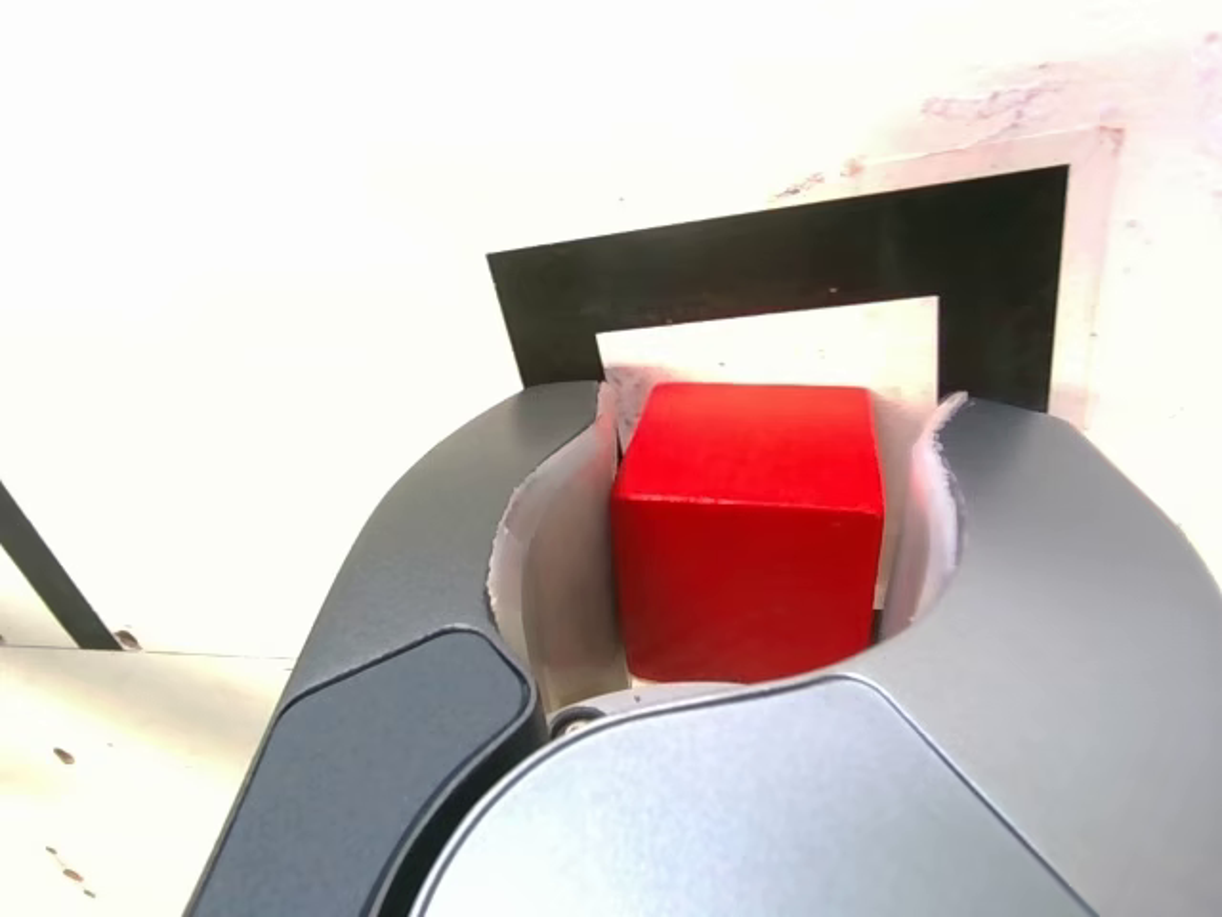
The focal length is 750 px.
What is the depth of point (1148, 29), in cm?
10.1
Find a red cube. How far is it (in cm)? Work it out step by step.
Position in the image: (747, 528)
Edges: (611, 530), (880, 536)
Apparent size = sqrt((880 - 611)^2 + (536 - 530)^2) = 269 px
Actual size: about 3.9 cm
Depth = focal length * actual size / apparent size = 750 * 3.9 / 269 = 10.9 cm
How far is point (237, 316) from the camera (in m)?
0.16
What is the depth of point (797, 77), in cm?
11.4
